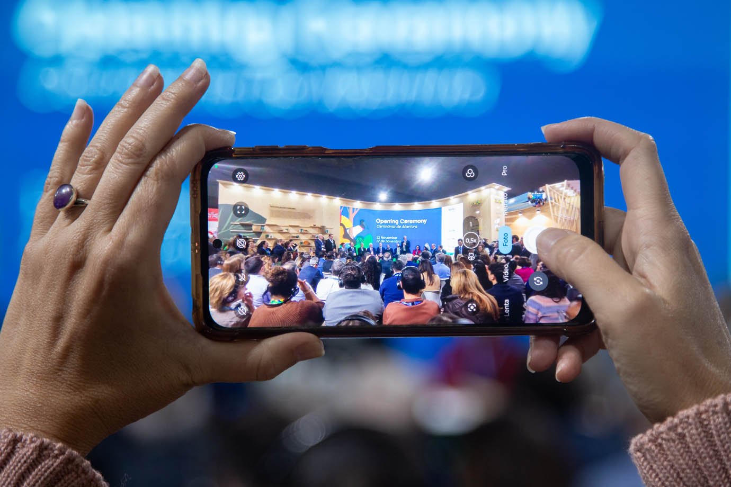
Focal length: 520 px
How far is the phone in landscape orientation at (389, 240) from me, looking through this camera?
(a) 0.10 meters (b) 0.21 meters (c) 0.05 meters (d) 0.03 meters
b
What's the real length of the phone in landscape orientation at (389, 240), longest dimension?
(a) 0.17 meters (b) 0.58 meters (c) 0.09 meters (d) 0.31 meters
a
